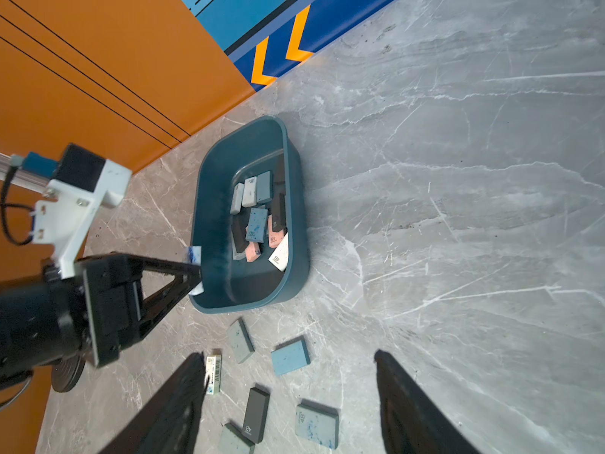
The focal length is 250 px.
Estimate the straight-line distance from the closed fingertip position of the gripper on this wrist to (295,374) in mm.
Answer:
228

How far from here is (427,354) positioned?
244 mm

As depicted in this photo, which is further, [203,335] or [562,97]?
[203,335]

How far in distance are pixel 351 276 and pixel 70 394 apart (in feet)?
2.04

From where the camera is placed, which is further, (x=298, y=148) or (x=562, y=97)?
(x=298, y=148)

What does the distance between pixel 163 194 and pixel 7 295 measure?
0.43 metres

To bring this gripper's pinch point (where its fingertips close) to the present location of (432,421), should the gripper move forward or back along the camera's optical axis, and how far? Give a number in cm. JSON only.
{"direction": "back", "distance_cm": 3.0}

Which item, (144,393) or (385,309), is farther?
(144,393)

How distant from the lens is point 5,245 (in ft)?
1.82

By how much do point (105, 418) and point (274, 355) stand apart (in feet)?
1.22

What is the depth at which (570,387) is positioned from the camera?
19.9 cm

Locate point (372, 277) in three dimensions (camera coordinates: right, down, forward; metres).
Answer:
(0.076, 0.052, 0.287)

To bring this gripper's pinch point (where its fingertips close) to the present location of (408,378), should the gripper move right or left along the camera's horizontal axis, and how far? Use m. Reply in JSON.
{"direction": "right", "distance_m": 0.037}

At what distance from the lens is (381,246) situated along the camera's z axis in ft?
0.96

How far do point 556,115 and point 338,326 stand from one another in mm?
286

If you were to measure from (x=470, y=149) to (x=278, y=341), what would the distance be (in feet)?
0.98

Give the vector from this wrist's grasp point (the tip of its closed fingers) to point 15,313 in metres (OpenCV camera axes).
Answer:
(-0.168, 0.000, 0.048)

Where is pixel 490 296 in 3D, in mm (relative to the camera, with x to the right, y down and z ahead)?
(166, 57, 235)

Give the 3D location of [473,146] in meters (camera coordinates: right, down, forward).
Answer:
(0.180, -0.080, 0.277)

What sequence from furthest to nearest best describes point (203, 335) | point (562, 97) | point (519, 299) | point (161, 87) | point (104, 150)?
point (104, 150)
point (161, 87)
point (203, 335)
point (562, 97)
point (519, 299)

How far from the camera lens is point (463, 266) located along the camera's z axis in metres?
0.25

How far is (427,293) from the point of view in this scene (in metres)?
0.26

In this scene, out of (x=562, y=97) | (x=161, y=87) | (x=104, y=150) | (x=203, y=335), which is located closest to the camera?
(x=562, y=97)

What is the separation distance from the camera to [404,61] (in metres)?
0.35

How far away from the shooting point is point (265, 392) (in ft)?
1.01

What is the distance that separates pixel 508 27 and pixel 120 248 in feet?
2.50

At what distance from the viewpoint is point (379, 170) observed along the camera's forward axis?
321mm
